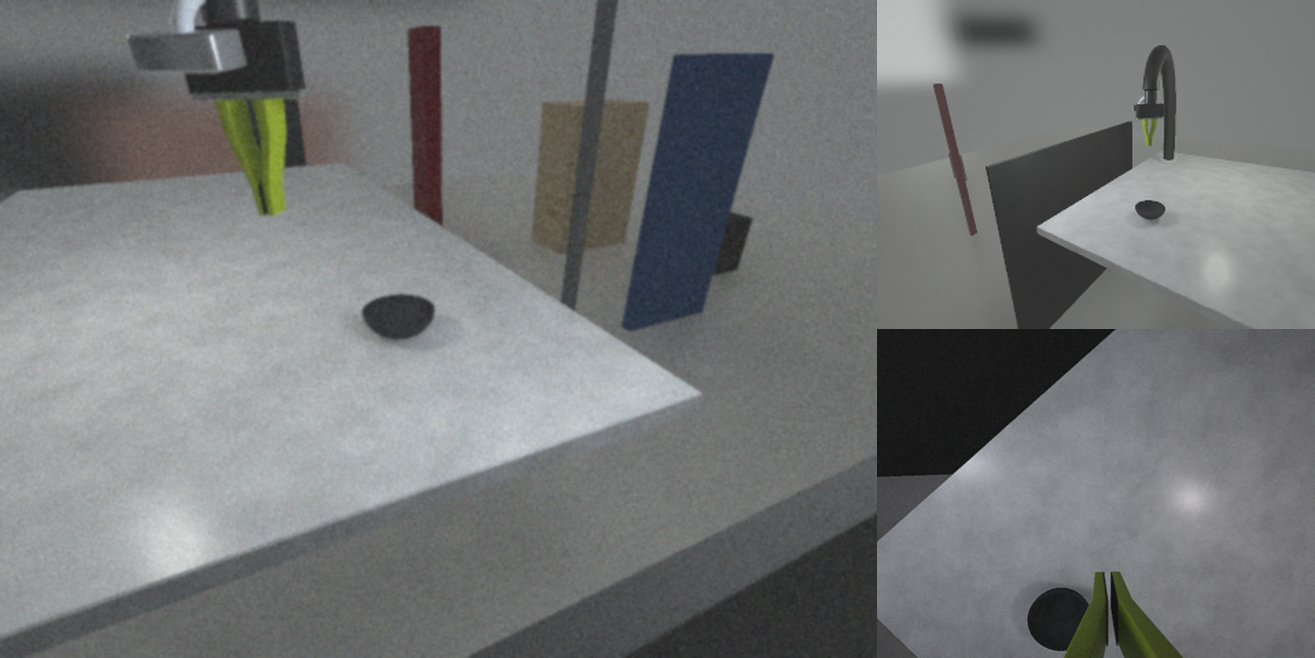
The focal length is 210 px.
1. Please report the distance between the lens and the bowl seen at x=1056, y=618. (Unit: cm) Format: JSON
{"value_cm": 35.7}
2. camera to the spot at pixel x=1236, y=518 distance pls
(Unit: cm) Format: JSON
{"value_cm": 34.1}
3. Tell me the distance from the viewpoint to the spot at pixel x=1285, y=428. (Unit: cm) Format: JSON
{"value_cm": 32.4}
4. Any idea how far the spot at pixel x=1236, y=518 is from the bowl seen at x=1056, y=618, in cm? Format: JSON
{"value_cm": 34.7}
5. From this vantage point, how far off is the spot at pixel x=1197, y=348, in cm? Format: JSON
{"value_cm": 31.0}
